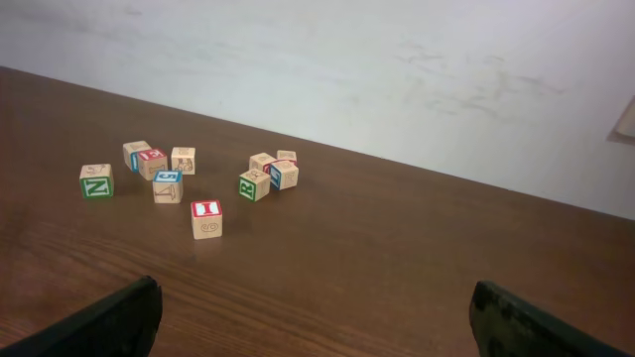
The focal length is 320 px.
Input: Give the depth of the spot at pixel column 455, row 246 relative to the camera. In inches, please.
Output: Approx. 16.3 in.
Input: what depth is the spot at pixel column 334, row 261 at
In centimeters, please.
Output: Approx. 35.4 cm.
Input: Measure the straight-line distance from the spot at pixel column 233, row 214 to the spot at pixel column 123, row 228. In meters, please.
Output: Approx. 0.119 m.
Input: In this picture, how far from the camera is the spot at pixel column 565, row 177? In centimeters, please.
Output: Approx. 55.9 cm.
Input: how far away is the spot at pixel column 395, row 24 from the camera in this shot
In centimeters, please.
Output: Approx. 51.6 cm.
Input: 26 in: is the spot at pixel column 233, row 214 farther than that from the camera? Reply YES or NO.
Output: NO.
